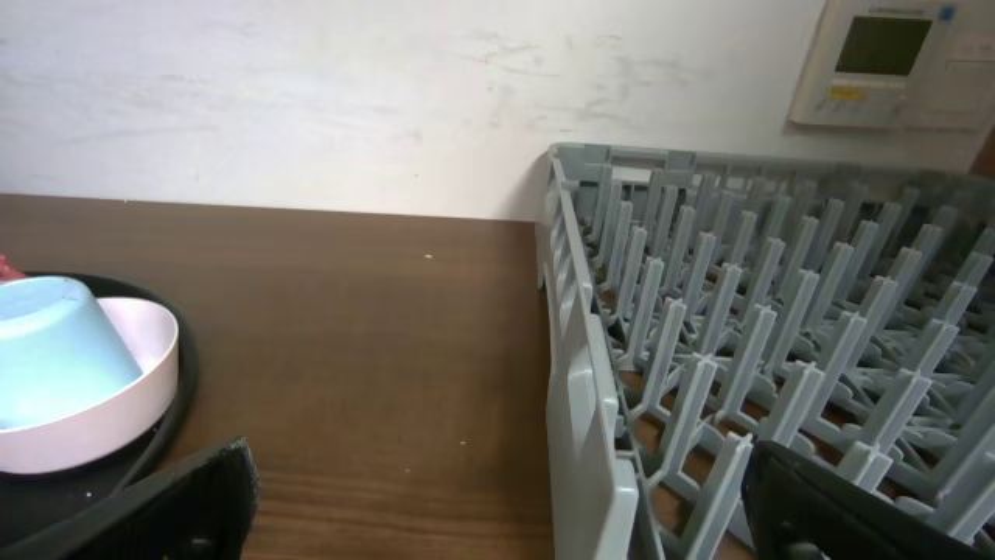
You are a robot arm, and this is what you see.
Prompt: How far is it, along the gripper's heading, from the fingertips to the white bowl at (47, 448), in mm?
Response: 126

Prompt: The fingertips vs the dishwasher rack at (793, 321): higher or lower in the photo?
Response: Lower

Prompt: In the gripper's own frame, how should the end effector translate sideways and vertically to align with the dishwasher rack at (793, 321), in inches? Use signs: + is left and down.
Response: -8.6, 4.4

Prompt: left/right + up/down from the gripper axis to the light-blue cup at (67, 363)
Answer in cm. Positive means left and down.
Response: 22.6, 8.0

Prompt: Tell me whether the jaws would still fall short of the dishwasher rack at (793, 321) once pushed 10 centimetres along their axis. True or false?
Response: True

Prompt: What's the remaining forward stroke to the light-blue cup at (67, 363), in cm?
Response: 14.9

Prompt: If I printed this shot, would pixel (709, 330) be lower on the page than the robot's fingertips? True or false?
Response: False

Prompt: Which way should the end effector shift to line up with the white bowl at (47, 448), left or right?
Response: left

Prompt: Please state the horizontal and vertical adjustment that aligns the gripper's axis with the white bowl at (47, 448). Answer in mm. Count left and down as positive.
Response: 232, 117

